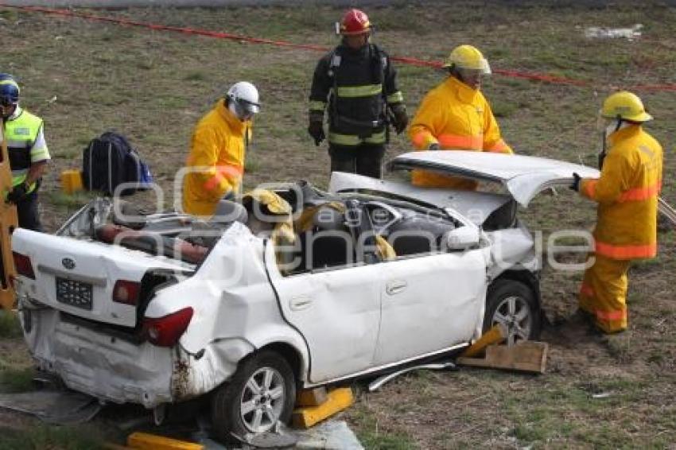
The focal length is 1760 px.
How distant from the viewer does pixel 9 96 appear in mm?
12276

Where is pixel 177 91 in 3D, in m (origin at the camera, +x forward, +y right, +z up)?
(22.50, -2.04, 1.70)

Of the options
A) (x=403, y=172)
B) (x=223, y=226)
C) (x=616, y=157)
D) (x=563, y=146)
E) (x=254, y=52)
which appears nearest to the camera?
(x=223, y=226)

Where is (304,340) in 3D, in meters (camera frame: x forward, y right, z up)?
(9.64, -0.18, -0.63)

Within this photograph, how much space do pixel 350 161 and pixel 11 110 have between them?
11.2ft

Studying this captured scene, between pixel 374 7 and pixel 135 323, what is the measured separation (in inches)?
756

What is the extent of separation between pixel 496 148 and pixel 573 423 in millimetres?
4512

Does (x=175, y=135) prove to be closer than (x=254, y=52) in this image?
Yes

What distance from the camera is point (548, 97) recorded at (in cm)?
2294

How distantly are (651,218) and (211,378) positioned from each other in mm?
4485

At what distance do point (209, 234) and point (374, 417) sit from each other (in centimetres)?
144

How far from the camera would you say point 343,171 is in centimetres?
1481

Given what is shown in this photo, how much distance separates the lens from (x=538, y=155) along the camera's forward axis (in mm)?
19524

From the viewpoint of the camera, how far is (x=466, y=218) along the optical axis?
11535 mm

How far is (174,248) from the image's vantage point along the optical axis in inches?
374

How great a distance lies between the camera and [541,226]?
52.0 ft

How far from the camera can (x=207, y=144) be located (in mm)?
12220

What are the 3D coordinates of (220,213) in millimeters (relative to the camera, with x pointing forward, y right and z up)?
(9824, -653, 64)

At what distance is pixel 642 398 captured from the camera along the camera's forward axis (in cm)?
1067

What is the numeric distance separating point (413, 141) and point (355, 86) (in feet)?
3.19

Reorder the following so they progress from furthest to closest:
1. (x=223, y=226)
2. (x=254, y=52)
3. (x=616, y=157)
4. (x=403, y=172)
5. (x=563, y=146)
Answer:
(x=254, y=52), (x=563, y=146), (x=403, y=172), (x=616, y=157), (x=223, y=226)

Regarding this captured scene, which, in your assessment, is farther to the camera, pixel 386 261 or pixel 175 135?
pixel 175 135
